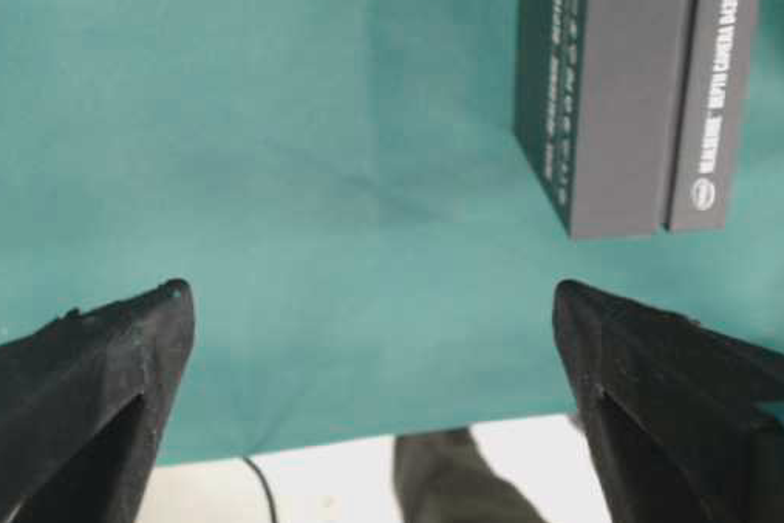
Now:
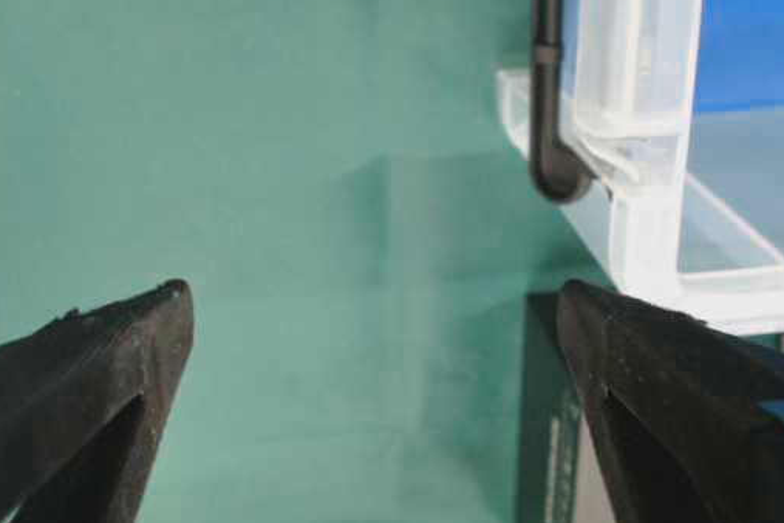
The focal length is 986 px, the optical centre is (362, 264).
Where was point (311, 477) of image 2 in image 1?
[258, 31]
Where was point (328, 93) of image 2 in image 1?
out of view
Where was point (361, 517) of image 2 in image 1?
[323, 92]
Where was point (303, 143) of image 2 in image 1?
out of view
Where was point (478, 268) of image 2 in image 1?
out of view
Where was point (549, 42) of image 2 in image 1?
out of view
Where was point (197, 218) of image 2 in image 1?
out of view
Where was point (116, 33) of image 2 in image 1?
out of view
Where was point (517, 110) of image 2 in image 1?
out of view
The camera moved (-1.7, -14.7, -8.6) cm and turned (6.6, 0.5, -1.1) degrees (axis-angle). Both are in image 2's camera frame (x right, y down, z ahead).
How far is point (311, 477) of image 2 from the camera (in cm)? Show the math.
Match in image 1: (258, 31)
Lens distortion: small
Without the rotation = (258, 31) rotated by (-6.6, -0.5, 1.1) degrees = (255, 146)
Parallax in y = 146 - 477 = -331 px
Pixels from centre = 146 - 264 = -118 px
Depth = (focal length * move down - pixels from centre * move ahead) / parallax = (986 * (-14.7) - (-118) * (-8.6)) / (-331) = (-14494.2 - 1014.8) / (-331) = -15509 / (-331) = 46.9 cm
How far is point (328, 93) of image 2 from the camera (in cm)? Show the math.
Match in image 1: out of view, so can't triangulate
Estimated depth ≈ 39.3 cm
